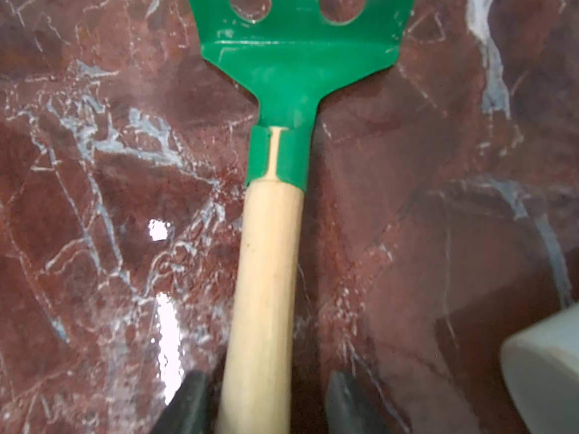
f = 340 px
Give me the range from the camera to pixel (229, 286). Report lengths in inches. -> 4.3 inches.
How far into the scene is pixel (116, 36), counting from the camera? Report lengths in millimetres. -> Pixel (116, 36) sits about 129 millimetres away.
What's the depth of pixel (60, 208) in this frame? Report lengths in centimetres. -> That's 11.8 centimetres.
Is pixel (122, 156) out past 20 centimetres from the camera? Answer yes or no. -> no
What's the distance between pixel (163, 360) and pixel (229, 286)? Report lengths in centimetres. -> Close to 3.0 centimetres.
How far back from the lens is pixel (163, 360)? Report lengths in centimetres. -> Approximately 10.7 centimetres.
